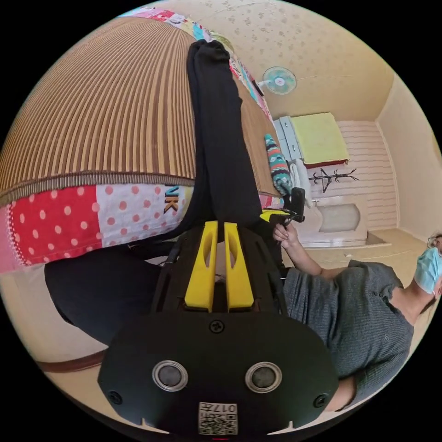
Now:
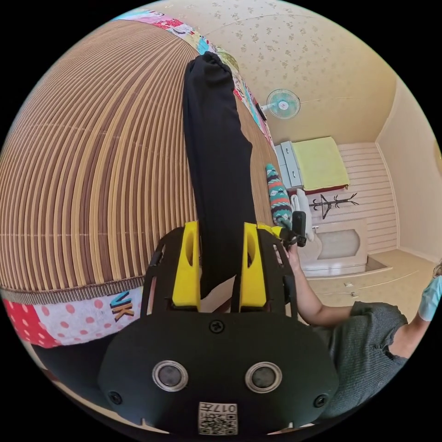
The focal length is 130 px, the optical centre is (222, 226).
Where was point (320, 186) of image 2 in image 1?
[320, 160]
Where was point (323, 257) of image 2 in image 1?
[324, 230]
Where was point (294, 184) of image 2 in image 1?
[294, 157]
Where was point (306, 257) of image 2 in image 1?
[308, 229]
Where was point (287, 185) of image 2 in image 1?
[287, 158]
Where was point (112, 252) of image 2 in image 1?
[169, 160]
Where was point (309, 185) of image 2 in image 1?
[309, 159]
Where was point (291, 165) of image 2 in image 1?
[291, 139]
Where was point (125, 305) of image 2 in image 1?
[172, 200]
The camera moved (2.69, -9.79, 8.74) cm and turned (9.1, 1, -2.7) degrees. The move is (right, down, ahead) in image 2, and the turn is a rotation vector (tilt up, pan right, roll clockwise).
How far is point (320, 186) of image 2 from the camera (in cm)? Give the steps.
In image 1: (320, 160)
Lens distortion: too large to triangulate
Estimated depth: about 182.3 cm
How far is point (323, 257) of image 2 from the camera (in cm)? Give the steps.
In image 1: (324, 230)
Lens distortion: too large to triangulate
Estimated depth: about 205.7 cm
